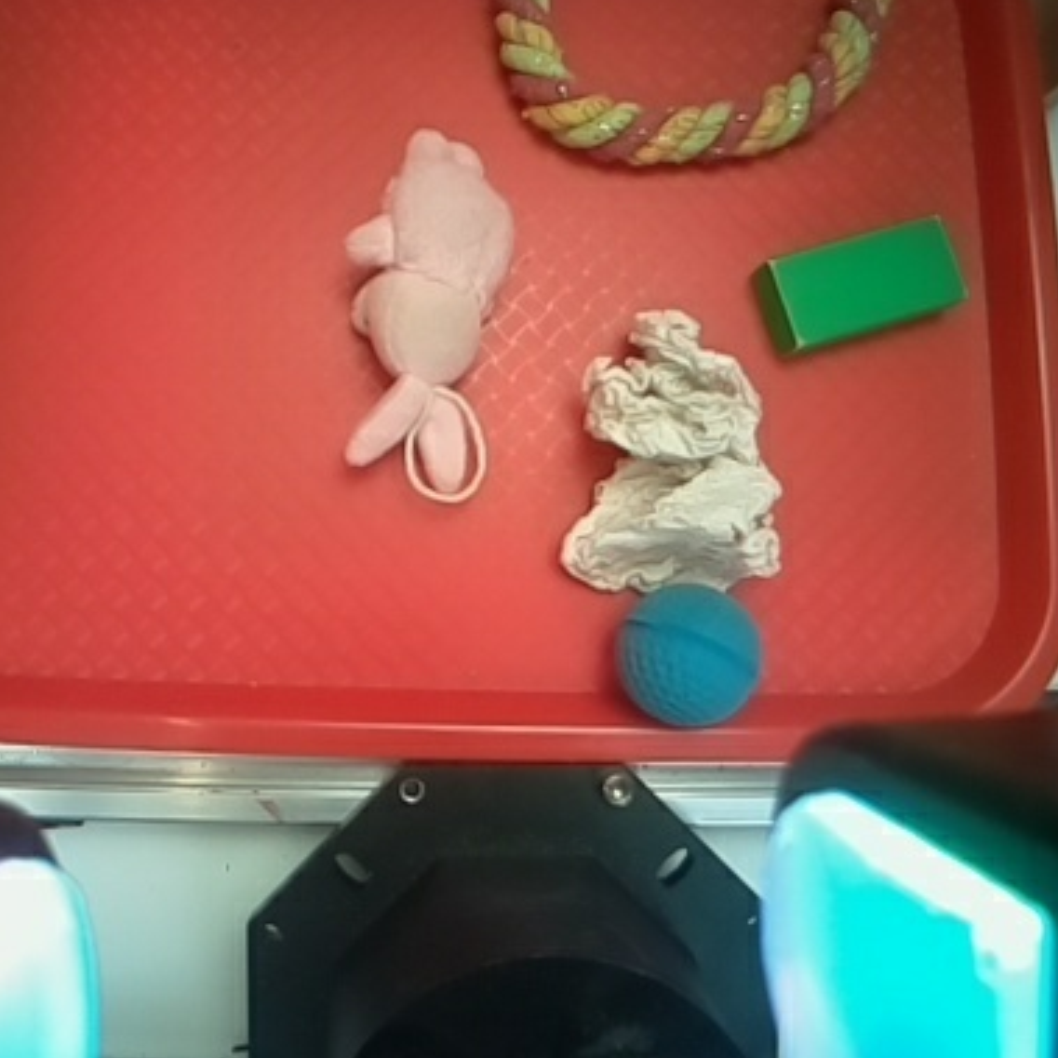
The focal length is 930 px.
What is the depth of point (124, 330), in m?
0.287
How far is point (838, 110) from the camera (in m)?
0.302
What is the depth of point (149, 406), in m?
0.285
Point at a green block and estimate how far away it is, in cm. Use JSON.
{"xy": [858, 283], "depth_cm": 28.4}
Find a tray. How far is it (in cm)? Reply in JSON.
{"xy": [90, 227], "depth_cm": 28.9}
